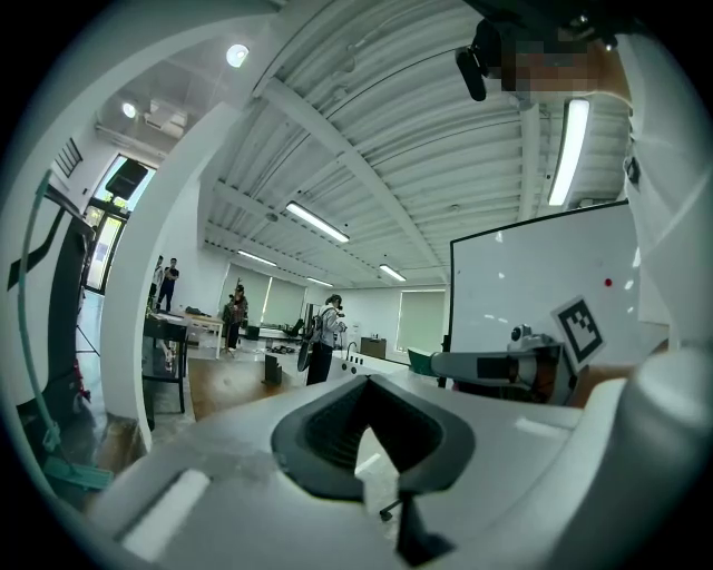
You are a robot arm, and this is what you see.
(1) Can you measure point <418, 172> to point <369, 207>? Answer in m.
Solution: About 0.934 m apart.
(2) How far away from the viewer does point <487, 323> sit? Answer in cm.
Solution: 70.1 cm.
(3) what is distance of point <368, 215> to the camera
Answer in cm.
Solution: 260.1 cm.
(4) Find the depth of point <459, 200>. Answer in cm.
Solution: I'd estimate 191.1 cm.
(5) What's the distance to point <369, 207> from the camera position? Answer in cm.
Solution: About 241.5 cm.
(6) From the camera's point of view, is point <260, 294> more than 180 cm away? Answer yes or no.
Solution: yes
